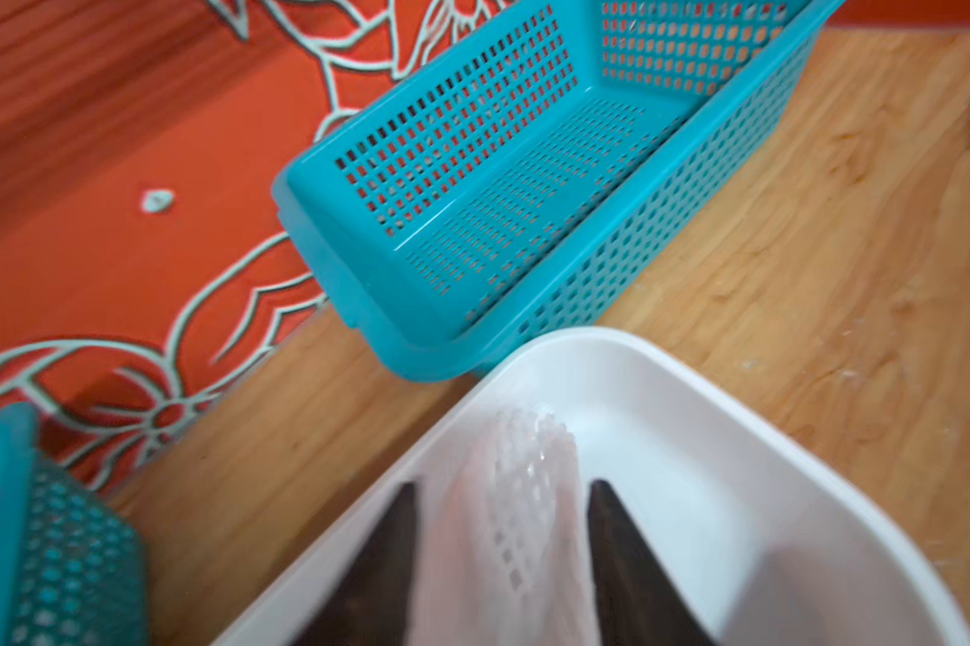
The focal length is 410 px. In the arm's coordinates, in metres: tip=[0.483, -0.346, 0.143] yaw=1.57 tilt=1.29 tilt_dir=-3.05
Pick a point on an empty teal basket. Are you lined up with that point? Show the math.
Empty teal basket: pixel (543, 169)
Going straight down, the gripper lands at: (598, 601)
Gap right in the picture ~ 0.005 m, ignoring height (the point only appears left of the landing spot because of the viewpoint)
Gap up in the picture ~ 0.300 m
Picture right, in the arm's axes = (cos(yaw), sin(yaw)) = (cos(1.57), sin(1.57)) = (0.001, 1.000)
Picture up, in the arm's axes = (-sin(yaw), cos(yaw)) = (-1.000, 0.001)
Move = gap right * picture right + gap up * picture up = 0.005 * (0.001, 1.000) + 0.300 * (-1.000, 0.001) = (-0.300, 0.005) m
Target = tip + move = (0.483, -0.346) + (-0.300, 0.005) = (0.183, -0.341) m
Distance to move = sqrt((-0.300)**2 + 0.005**2) = 0.300 m
Lined up (within 0.02 m)? 0.300 >= 0.02, so no
